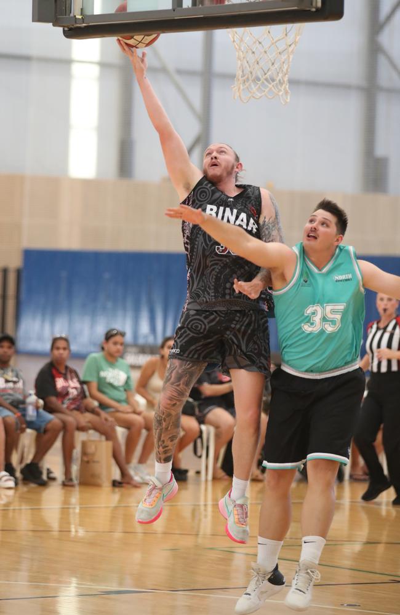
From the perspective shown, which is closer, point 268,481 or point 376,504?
point 268,481

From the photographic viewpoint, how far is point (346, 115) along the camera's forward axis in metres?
34.6

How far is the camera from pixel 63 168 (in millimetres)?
34219

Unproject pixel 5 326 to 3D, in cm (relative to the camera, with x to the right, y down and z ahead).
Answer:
(-348, 34, 3312)

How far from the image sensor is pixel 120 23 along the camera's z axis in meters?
10.0

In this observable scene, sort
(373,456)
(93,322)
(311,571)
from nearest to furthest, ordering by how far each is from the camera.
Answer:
1. (311,571)
2. (373,456)
3. (93,322)

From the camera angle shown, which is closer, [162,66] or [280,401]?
[280,401]

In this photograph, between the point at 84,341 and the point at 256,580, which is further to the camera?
the point at 84,341

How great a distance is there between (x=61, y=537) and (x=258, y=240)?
535cm

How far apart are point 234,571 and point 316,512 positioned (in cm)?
292

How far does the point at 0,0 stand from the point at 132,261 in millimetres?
6168

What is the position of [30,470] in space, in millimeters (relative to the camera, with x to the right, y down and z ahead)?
(-1793, 1728, 19609)

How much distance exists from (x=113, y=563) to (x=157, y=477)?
5.38 ft

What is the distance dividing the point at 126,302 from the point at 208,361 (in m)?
22.4

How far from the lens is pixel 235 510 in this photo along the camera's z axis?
33.2ft

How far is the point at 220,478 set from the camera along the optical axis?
70.7 ft

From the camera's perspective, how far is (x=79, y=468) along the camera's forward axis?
20.3 m

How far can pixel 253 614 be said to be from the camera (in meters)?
9.77

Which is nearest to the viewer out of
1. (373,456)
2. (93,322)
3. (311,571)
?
(311,571)

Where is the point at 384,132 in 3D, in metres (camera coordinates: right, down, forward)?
(3.42, -3.25, 34.41)

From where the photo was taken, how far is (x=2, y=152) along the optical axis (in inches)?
1358

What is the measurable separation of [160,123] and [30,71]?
2490 cm

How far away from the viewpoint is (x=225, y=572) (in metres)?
11.8
